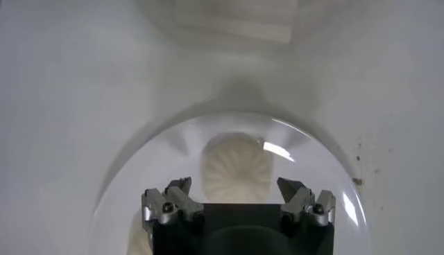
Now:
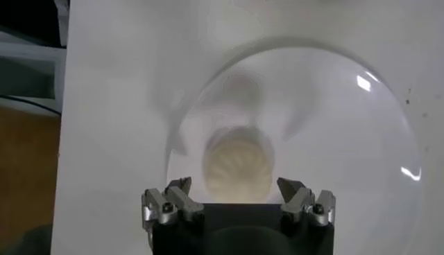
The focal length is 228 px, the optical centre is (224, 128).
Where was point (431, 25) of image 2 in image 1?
[377, 78]
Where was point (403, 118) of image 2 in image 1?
[349, 180]
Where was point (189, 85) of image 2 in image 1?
[117, 152]
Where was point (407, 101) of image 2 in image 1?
[358, 158]
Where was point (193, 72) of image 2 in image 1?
[122, 137]
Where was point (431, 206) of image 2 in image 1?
out of view
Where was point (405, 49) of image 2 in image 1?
[352, 103]
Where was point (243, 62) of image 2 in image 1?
[170, 130]
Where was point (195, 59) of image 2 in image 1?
[124, 123]
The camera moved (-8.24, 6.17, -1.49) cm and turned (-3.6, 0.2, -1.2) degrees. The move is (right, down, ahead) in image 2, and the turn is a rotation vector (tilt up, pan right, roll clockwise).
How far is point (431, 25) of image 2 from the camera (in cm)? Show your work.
Same point in image 1: (377, 78)
Lens distortion: small
Corrected for the turn = (377, 78) rotated by (3.6, -0.2, 1.2) degrees = (379, 66)
Disparity in x = 379 - 431 = -52 px
Pixels from centre = 379 - 224 = 155 px
Depth = (focal length · move right - pixels from centre · move ahead) / disparity = (228 · (-8.24) - 155 · (-1.49)) / (-52) = (-1878.72 - (-230.95)) / (-52) = -1647.77 / (-52) = 31.7 cm
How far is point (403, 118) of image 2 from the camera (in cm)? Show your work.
Same point in image 1: (349, 180)
Lens distortion: small
Corrected for the turn = (349, 180) rotated by (3.6, -0.2, 1.2) degrees = (345, 168)
Disparity in x = 345 - 403 = -58 px
Pixels from centre = 345 - 224 = 121 px
Depth = (focal length · move right - pixels from centre · move ahead) / disparity = (228 · (-8.24) - 121 · (-1.49)) / (-58) = (-1878.72 - (-180.29)) / (-58) = -1698.43 / (-58) = 29.3 cm
